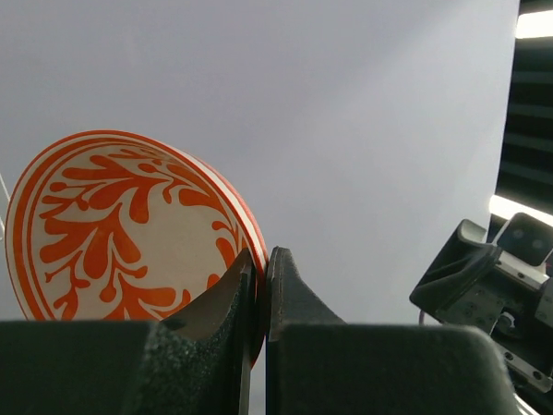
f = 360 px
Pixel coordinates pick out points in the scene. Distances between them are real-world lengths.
Straight-line distance, the point at (223, 328) to the point at (444, 264): 0.27 m.
Of the point at (440, 236) and the point at (198, 36), nearest the camera position is the point at (198, 36).
A straight line from the point at (440, 236) to the point at (27, 242) would be 0.70 m long.
From the viewpoint of this photo, the point at (377, 152) is 0.61 m away.
The distance between the lens and the point at (223, 328) is 0.07 m.
The depth gap between the point at (444, 264) and the farther point at (276, 12) is 0.20 m.
